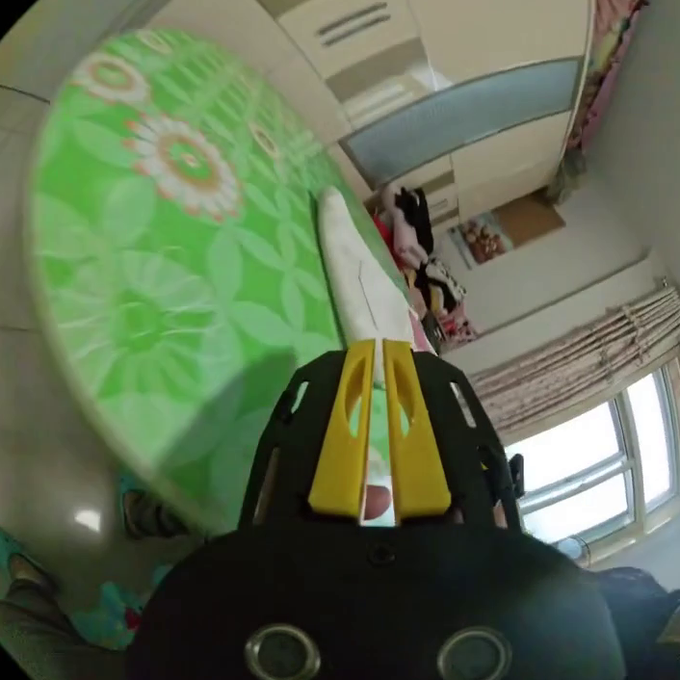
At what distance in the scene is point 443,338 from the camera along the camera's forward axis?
8.402 feet

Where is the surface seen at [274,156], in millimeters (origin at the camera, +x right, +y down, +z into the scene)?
(-115, -305, 391)

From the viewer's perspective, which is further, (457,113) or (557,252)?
(557,252)

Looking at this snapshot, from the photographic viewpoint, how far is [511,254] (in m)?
2.385

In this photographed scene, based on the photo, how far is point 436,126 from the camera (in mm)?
1161

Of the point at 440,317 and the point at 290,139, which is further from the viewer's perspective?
the point at 440,317

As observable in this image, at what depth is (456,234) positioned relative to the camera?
2631mm

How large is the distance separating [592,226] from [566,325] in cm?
120.0

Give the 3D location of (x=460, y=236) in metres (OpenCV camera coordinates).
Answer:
(1.276, -1.126, 2.609)

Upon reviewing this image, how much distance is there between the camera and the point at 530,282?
229.0 cm

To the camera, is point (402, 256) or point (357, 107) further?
point (402, 256)

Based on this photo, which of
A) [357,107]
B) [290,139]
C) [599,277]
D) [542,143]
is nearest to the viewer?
[290,139]

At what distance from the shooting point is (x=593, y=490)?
1988mm

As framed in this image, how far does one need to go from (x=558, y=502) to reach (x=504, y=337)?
221.2cm

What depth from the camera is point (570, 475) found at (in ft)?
7.338

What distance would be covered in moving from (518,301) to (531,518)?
263.3 cm

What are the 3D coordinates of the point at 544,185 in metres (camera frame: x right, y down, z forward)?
(1.988, -1.576, 1.949)

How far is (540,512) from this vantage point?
2284 mm

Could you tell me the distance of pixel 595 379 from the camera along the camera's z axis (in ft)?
5.775

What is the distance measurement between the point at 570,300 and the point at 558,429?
58.13 inches

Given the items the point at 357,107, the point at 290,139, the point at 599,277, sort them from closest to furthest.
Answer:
the point at 290,139
the point at 357,107
the point at 599,277

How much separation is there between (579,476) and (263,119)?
13.254ft

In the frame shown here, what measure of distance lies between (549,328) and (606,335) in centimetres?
57.2
